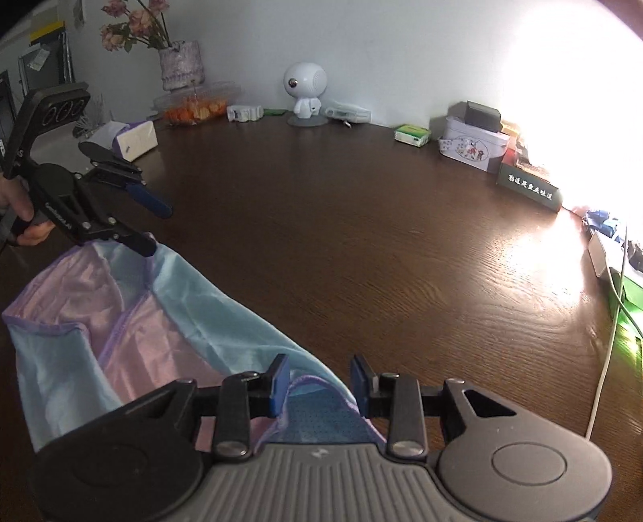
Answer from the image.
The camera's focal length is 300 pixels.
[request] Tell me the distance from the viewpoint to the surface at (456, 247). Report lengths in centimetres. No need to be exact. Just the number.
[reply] 26
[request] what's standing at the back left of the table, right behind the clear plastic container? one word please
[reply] vase
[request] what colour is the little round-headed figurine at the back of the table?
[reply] the figurine is mostly white.
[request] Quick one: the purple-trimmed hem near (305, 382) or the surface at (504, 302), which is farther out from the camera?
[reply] surface at (504, 302)
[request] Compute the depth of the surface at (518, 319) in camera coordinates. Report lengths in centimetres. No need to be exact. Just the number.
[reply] 20
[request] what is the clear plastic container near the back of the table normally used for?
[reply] it's normally used for storing or carrying food.
